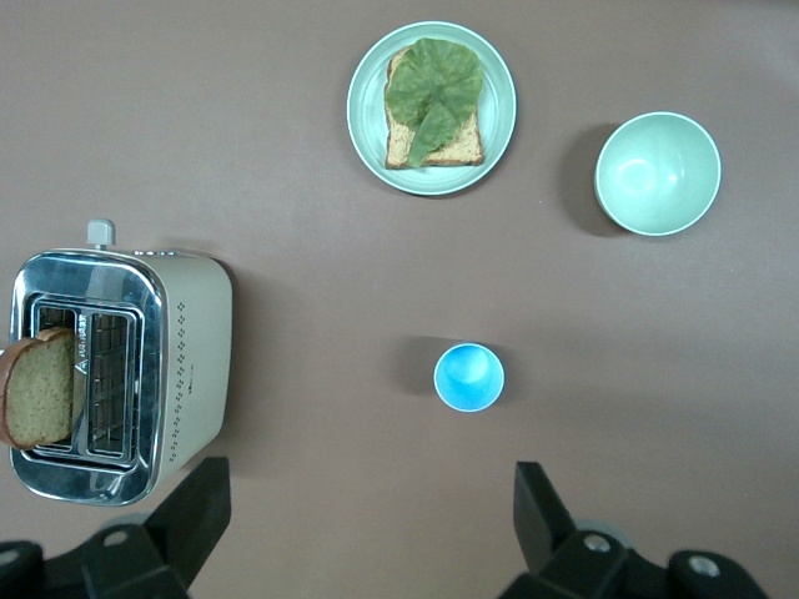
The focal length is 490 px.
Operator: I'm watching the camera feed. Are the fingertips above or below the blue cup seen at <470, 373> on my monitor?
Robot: below
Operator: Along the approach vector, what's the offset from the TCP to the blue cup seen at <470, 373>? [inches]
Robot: 17.1 in
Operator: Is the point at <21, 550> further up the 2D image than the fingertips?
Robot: no
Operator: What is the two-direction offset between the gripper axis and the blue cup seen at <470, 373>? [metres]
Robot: right: 0.092 m; down: 0.061 m
